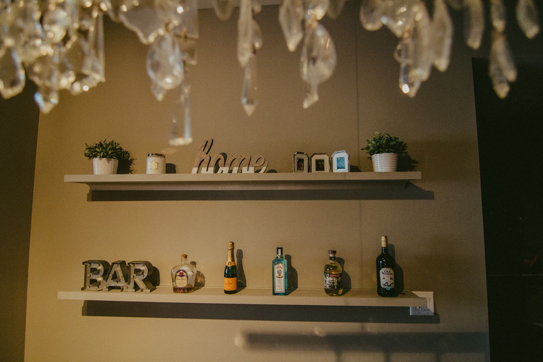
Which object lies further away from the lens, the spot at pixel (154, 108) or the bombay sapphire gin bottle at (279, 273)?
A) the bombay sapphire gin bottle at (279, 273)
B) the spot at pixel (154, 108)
B
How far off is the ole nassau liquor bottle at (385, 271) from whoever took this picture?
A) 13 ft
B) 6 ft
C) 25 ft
B
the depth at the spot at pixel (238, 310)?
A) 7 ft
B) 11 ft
A
